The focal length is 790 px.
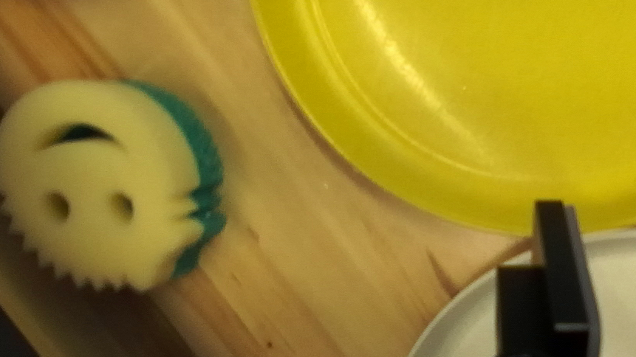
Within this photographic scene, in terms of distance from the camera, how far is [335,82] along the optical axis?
0.363 m

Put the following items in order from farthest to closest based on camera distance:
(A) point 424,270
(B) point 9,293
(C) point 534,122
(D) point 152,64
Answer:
(B) point 9,293
(D) point 152,64
(A) point 424,270
(C) point 534,122

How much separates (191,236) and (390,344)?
106mm

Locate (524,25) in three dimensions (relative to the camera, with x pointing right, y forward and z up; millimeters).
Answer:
(87, 328, 65)

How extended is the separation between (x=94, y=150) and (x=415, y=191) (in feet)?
0.483

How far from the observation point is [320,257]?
0.388m

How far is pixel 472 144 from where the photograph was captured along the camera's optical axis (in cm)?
34.4

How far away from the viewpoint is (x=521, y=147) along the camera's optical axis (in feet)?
1.099

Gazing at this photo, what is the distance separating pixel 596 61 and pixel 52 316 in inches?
12.55

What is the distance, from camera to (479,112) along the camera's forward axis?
13.42 inches

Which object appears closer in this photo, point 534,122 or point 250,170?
point 534,122

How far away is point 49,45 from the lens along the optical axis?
1.421ft

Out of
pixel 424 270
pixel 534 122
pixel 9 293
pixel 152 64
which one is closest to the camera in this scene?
pixel 534 122

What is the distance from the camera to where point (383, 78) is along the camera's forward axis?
1.171 feet

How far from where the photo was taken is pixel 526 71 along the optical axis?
330 mm

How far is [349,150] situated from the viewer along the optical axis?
34.9cm

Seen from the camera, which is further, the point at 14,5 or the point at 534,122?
the point at 14,5

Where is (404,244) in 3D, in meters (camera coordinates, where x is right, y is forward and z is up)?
(0.041, 0.369, -0.031)

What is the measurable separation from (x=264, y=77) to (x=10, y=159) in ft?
0.405

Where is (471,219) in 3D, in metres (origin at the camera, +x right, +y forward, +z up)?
(0.065, 0.328, -0.017)

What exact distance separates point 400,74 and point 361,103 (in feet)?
0.074

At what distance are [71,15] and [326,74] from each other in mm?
141

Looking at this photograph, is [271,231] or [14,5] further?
[14,5]
